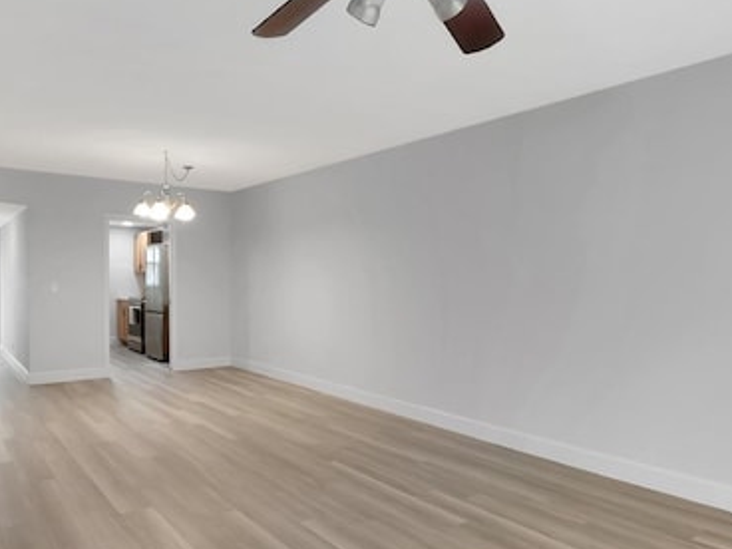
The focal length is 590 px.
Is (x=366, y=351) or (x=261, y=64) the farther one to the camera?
(x=366, y=351)

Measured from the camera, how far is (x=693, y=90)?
11.1 ft

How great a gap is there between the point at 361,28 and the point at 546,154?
73.2 inches

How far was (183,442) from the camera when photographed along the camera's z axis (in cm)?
455

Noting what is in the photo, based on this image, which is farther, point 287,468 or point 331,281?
point 331,281

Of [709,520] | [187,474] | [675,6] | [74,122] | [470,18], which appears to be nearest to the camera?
[470,18]

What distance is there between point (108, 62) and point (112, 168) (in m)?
3.47

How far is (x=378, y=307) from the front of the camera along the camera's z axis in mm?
5705

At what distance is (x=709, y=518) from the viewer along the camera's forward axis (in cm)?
315

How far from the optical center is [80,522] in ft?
10.1

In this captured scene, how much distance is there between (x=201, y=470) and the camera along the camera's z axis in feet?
12.8

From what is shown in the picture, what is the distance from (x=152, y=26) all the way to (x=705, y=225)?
3.16 m

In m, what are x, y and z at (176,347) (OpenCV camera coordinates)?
(-2.55, 0.97, 7.86)

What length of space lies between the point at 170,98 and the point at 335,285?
287 cm

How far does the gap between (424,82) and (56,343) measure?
18.8 feet

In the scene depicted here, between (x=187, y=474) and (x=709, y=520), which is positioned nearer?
(x=709, y=520)

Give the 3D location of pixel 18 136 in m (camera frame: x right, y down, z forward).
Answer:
(-2.99, -1.19, 5.00)

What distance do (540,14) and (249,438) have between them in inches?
142

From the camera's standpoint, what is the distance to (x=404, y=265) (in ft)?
17.7

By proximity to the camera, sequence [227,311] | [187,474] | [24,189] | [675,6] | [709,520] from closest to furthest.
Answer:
[675,6] < [709,520] < [187,474] < [24,189] < [227,311]

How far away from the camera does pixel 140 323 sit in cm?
984

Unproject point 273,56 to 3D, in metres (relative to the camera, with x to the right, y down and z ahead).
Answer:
(-0.52, -1.22, 3.25)

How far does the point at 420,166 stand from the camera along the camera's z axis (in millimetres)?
5243
